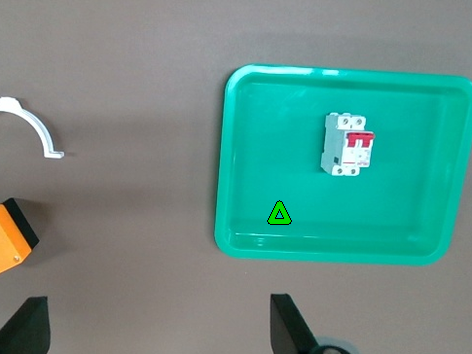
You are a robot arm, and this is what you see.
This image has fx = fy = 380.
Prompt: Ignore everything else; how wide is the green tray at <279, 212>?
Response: Just about 33.2 centimeters.

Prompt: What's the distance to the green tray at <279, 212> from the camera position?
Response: The green tray at <279, 212> sits about 54.0 centimeters away.

